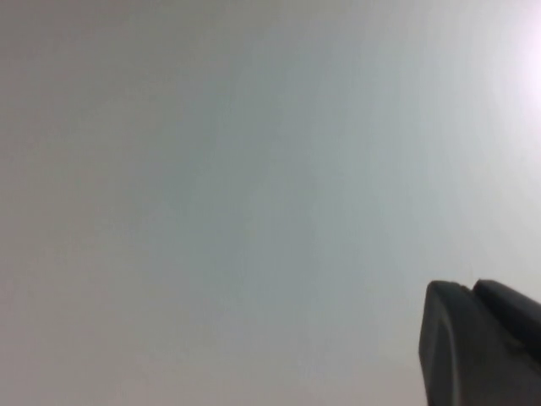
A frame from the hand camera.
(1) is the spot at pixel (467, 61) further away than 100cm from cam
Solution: no
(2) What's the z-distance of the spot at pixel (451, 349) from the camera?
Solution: It's roughly 3.4in from the lens.
